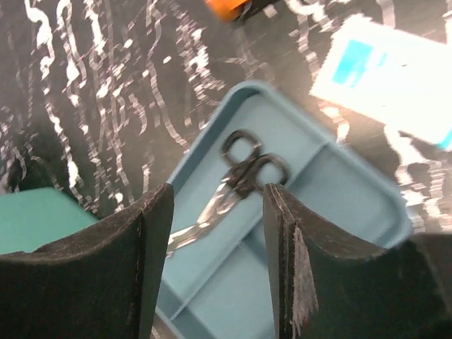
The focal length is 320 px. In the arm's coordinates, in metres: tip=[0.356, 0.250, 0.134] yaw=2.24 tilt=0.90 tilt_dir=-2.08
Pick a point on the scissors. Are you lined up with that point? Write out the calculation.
Scissors: at (240, 182)
Going straight down, the gripper lands at: (284, 165)
Offset right in the picture ≈ -0.036 m
Offset up in the picture ≈ -0.015 m
Picture right, in the arm's axes = (cos(yaw), sin(yaw)) = (cos(2.24), sin(2.24)) = (-0.620, 0.784)
Picture up, in the arm's axes = (-sin(yaw), cos(yaw)) = (-0.784, -0.620)
Move = offset right × picture right + offset up × picture up = -0.036 × (-0.620, 0.784) + (-0.015) × (-0.784, -0.620) = (0.034, -0.019) m
New position = tip + move = (0.356, 0.250) + (0.034, -0.019) = (0.390, 0.231) m
Length of the move = √(0.034² + (-0.019)²) = 0.039 m
Lined up (within 0.02 m)? 0.039 ≥ 0.02, so no
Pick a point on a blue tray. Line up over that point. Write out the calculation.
Blue tray: at (213, 301)
Going straight down, the gripper lands at: (284, 165)
Offset right in the picture ≈ -0.064 m
Offset up in the picture ≈ -0.126 m
Picture right, in the arm's axes = (cos(yaw), sin(yaw)) = (cos(2.24), sin(2.24)) = (-0.620, 0.784)
Picture up, in the arm's axes = (-sin(yaw), cos(yaw)) = (-0.784, -0.620)
Move = offset right × picture right + offset up × picture up = -0.064 × (-0.620, 0.784) + (-0.126) × (-0.784, -0.620) = (0.138, 0.028) m
New position = tip + move = (0.356, 0.250) + (0.138, 0.028) = (0.494, 0.278) m
Length of the move = √(0.138² + 0.028²) = 0.141 m
Lined up before the move (within 0.02 m)? 0.141 ≥ 0.02, so no
